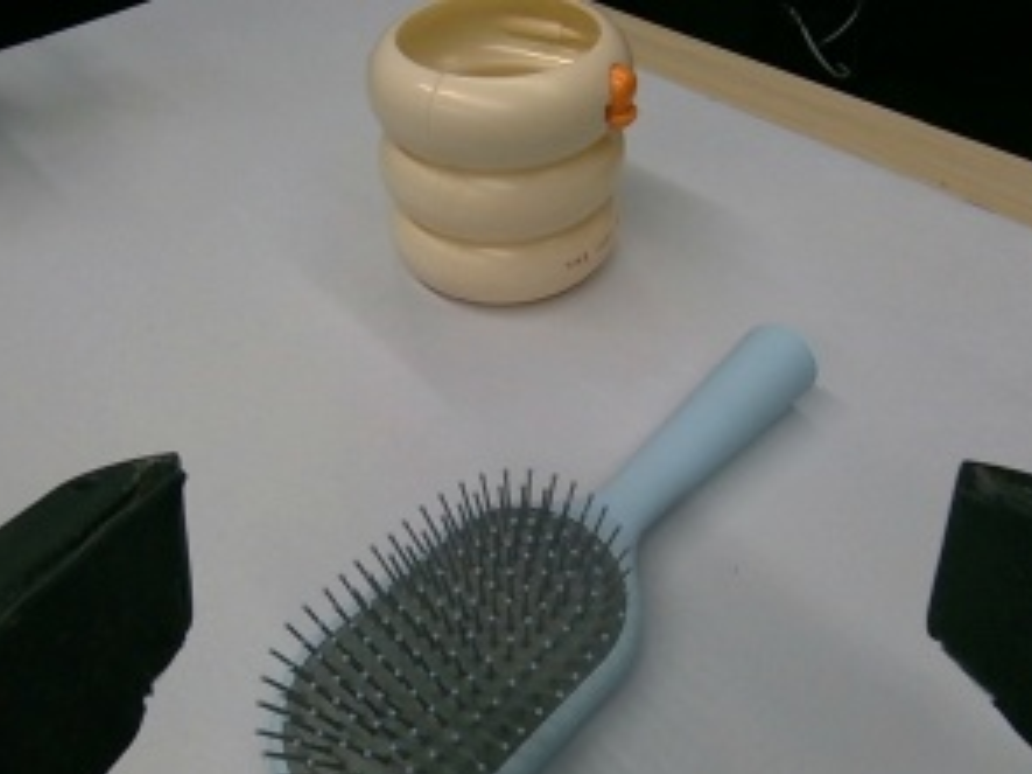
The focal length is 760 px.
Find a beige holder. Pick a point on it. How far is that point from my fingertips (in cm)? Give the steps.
Where the fingertips would meet: pixel (542, 464), depth ≈ 11.2 cm
Beige holder: pixel (502, 145), depth ≈ 27.1 cm
Ahead = object depth − fingertip depth = 27.1 − 11.2 = 15.9 cm
Right of the fingertips ≈ -0.2 cm
Down from the fingertips ≈ -10.5 cm
Distance = √(ahead² + right² + down²) = √(15.9² + (-0.2)² + (-10.5)²) = 19.1 cm
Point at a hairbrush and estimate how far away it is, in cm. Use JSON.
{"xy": [460, 656], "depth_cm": 20.9}
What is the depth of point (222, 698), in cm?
22.6
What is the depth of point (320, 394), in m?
0.304
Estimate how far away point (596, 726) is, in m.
0.215
